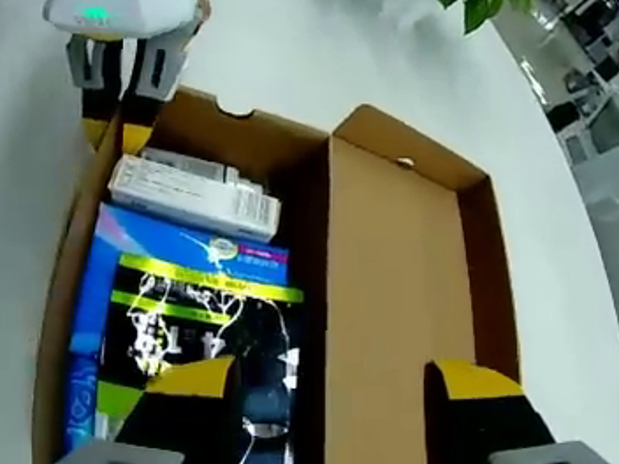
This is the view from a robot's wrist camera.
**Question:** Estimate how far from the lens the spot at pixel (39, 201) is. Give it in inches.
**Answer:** It's 9.6 in away.

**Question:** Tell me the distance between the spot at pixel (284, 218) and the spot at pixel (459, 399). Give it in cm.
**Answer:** 22.3 cm

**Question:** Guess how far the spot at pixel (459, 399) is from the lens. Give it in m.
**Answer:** It's about 0.088 m away.

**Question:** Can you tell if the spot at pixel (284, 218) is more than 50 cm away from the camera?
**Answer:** Nope.

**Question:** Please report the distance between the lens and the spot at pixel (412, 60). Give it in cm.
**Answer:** Somewhere near 57.8 cm.

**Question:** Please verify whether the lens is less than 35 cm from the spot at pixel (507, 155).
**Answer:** Nope.

